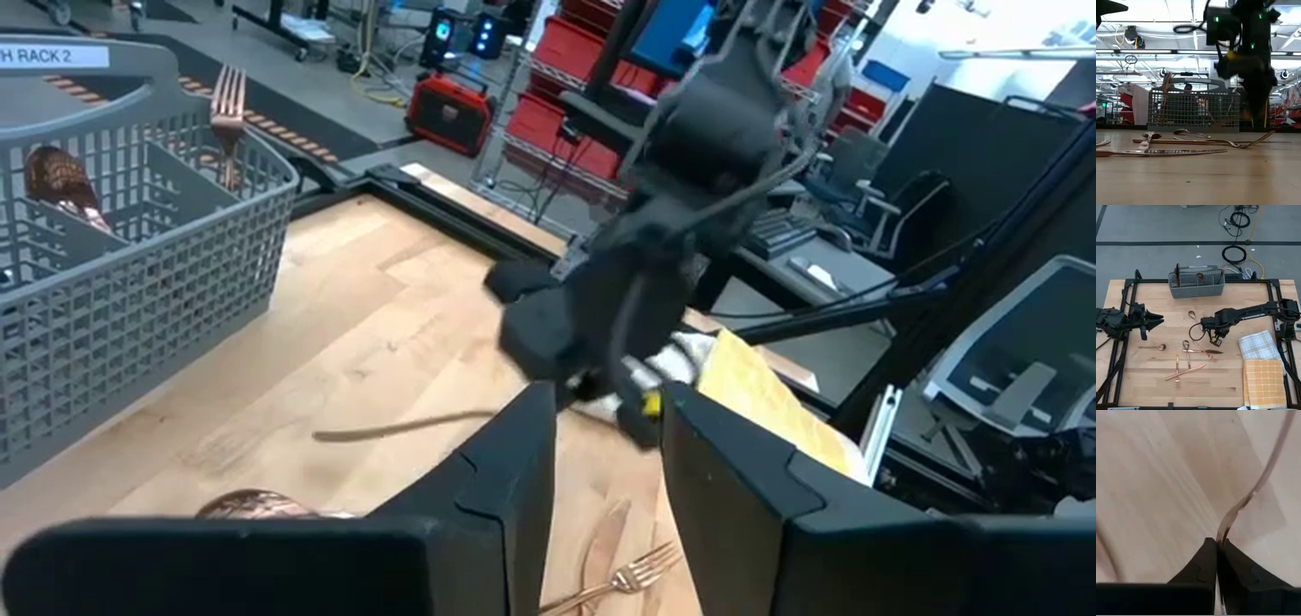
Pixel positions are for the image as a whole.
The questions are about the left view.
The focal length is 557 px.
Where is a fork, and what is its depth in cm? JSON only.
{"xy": [229, 105], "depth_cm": 44.1}
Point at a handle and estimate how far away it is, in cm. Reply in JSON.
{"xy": [411, 425], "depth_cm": 46.9}
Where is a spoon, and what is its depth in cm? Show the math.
Location: (55, 177)
Opposite edges: (60, 208), (80, 163)
Size in the image = √((80 - 60)² + (208 - 163)²) = 49 px
Actual size ≈ 3.0 cm
Distance from the camera = focal length × actual size / size in the image = 557 × 3.0 / 49 = 34.1 cm
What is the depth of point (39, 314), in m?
0.269
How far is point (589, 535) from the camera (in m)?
0.451
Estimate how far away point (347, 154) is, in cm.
298.5
